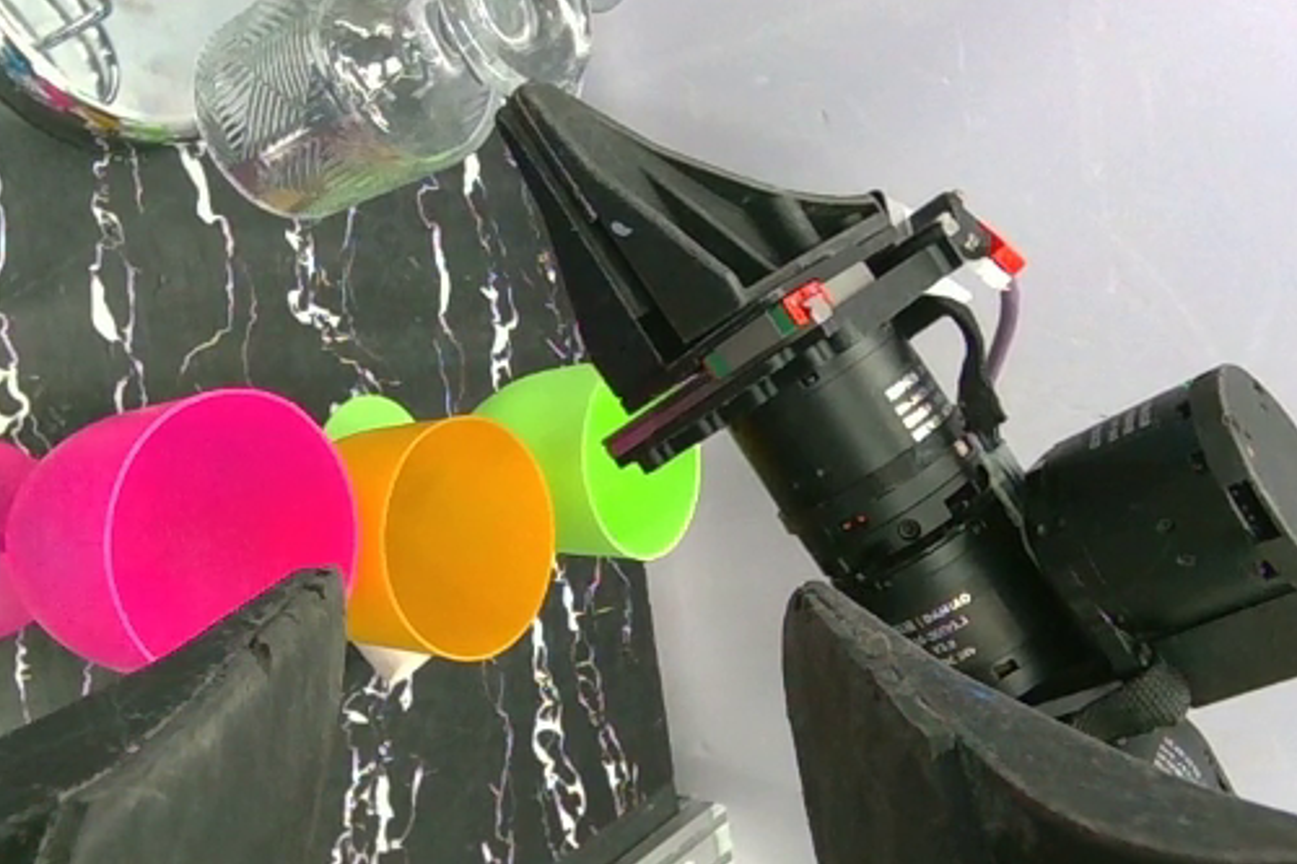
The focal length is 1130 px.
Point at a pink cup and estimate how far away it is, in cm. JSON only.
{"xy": [188, 499], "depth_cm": 35.4}
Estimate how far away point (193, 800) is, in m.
0.09
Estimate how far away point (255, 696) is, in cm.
11.0
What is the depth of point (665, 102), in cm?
70.1
